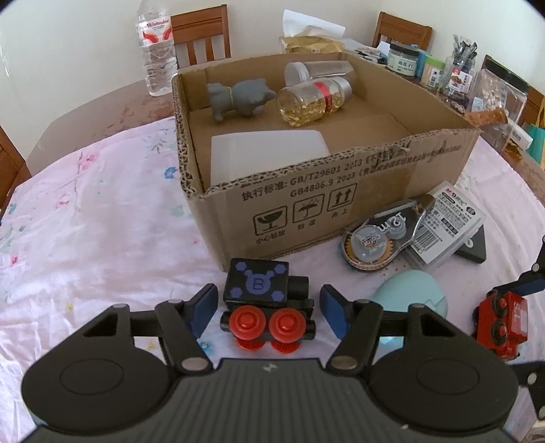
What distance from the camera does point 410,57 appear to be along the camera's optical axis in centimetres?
40.0

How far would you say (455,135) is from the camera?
14.8 cm

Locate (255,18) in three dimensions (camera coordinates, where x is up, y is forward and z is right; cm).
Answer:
(102.6, 92.2, -7.0)

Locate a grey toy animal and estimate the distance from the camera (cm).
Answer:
[238,97], 24.9 cm

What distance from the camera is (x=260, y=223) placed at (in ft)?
0.470

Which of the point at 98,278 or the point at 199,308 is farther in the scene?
the point at 98,278

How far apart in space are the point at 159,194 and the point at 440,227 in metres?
0.247

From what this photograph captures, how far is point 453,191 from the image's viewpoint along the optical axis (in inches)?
7.19

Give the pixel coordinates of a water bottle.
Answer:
(155, 48)

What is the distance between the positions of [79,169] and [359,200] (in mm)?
329

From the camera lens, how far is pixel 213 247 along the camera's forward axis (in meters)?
0.148

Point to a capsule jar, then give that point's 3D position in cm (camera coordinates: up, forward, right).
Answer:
[312,102], at (13.0, 23.6, 4.4)

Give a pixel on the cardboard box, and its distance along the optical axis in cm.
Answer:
[341, 198], 15.5 cm

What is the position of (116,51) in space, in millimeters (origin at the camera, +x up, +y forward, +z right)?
(805, 776, -692)

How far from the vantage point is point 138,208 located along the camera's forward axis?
21.2cm

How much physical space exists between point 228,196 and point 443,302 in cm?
14.8

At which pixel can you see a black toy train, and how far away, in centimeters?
[266,290], 13.8 centimeters

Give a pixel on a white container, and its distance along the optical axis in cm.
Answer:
(266, 153), 16.6 cm

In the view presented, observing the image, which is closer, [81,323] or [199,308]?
[199,308]

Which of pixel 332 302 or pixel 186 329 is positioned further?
pixel 332 302

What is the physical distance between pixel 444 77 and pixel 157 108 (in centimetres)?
59.3

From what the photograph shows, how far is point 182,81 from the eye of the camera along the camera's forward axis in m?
0.266

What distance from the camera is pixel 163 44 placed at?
12.48 inches
